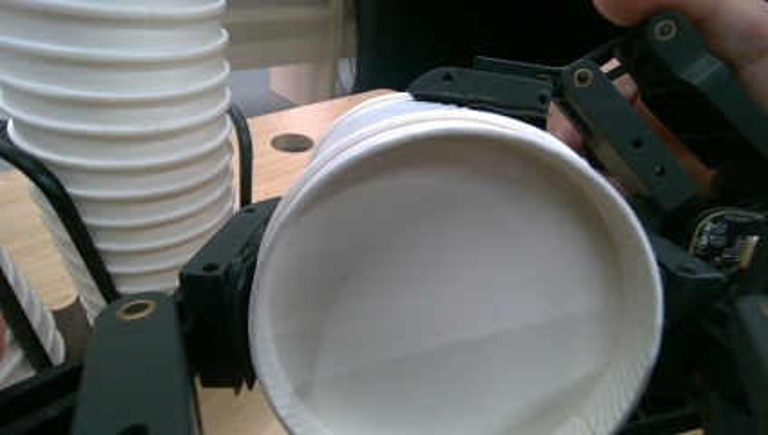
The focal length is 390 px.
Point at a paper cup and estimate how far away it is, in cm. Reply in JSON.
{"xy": [457, 276], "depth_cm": 7.0}
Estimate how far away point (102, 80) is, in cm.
13.6
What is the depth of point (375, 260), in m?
0.069
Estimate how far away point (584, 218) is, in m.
0.067
